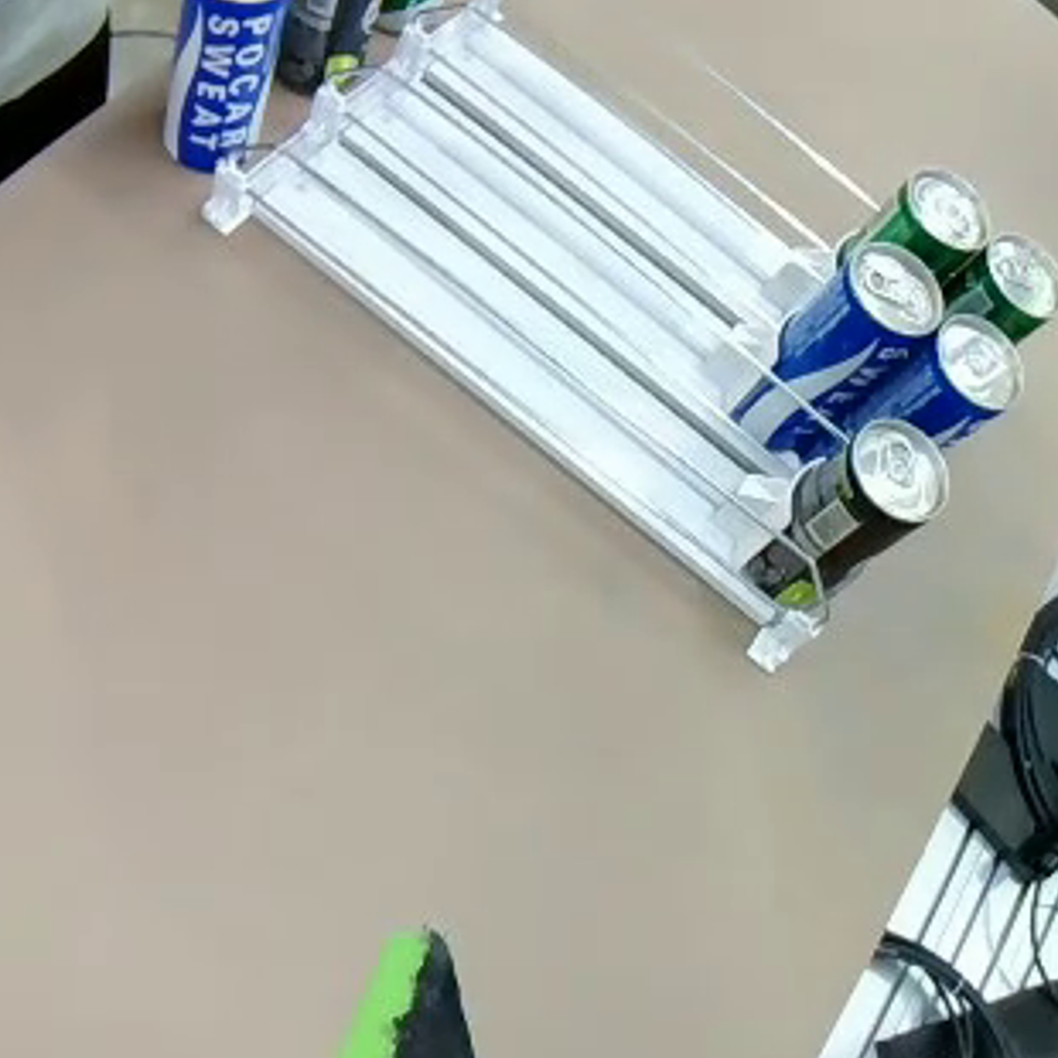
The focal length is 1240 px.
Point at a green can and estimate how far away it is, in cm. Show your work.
Pixel: (1015, 284)
Endpoints: (975, 260), (1040, 325)
Size in the image = sqrt((1040 - 975)**2 + (325 - 260)**2) = 92 px
True size ~ 4.7 cm
Depth = focal length * true size / size in the image = 1240 * 4.7 / 92 = 63.3 cm
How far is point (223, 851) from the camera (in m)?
0.49
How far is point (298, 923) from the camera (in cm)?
49.3
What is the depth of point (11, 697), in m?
0.47
